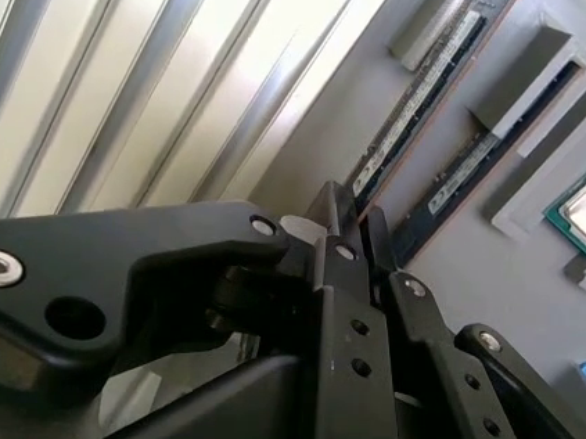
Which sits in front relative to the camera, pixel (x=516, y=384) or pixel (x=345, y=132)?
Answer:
pixel (x=516, y=384)
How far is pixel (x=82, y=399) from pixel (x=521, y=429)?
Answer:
7.8 centimetres
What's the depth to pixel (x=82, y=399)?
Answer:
6.6 centimetres
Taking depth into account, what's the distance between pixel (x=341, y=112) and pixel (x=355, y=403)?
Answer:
13.1 centimetres
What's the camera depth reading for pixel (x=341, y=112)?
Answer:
18.8 centimetres
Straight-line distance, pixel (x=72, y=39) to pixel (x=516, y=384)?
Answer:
16.8 centimetres
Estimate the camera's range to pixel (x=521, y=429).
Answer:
9.9 centimetres
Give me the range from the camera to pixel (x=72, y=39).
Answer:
18.4 centimetres
